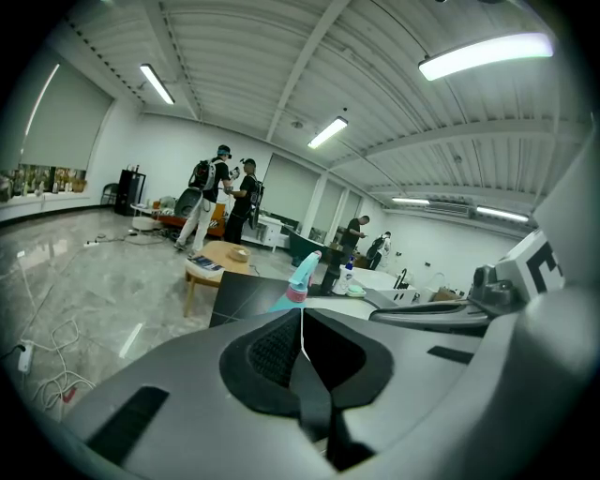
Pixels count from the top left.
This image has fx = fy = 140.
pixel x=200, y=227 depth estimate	179 cm
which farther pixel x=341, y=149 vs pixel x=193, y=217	pixel x=341, y=149
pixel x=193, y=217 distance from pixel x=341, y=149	324 cm
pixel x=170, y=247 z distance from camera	176 cm
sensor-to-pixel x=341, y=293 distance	56 cm
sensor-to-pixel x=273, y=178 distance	361 cm
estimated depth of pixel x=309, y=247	359 cm
